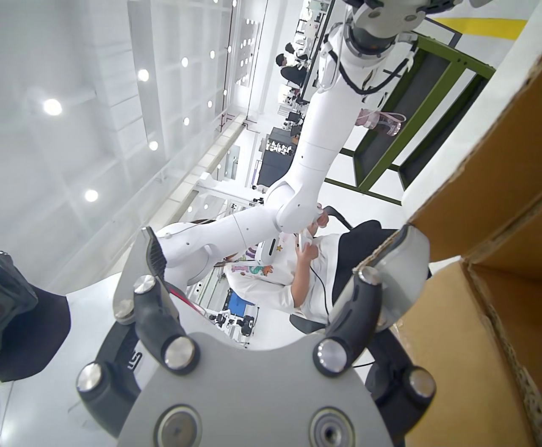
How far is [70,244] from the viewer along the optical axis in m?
3.536

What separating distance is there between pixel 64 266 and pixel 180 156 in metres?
3.788

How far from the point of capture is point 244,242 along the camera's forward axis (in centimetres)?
46.7

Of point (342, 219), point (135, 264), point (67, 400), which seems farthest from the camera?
point (342, 219)

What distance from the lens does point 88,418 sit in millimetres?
188

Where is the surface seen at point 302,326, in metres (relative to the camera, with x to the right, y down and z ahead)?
(0.161, 0.479, 0.838)

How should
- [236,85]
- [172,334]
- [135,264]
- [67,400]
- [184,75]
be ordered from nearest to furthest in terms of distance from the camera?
1. [172,334]
2. [135,264]
3. [67,400]
4. [184,75]
5. [236,85]

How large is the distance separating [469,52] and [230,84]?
683.6 centimetres

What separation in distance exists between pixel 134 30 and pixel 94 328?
17.986 feet

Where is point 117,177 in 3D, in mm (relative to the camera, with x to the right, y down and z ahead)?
(-3262, -810, 4411)

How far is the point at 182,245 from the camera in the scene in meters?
0.420

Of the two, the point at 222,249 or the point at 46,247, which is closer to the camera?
the point at 222,249

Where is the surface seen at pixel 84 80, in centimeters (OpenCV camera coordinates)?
(-313.3, -234.0, 328.1)

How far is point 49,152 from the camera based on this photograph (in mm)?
2976

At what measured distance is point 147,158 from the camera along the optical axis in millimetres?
5078

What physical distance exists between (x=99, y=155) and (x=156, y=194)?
1705mm

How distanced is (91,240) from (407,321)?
519.2 cm

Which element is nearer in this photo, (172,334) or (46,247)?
(172,334)

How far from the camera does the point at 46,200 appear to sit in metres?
3.040

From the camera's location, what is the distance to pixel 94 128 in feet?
12.100

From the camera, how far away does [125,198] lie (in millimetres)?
4746

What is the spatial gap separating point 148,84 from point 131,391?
18.885 feet

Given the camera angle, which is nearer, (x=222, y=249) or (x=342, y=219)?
(x=222, y=249)
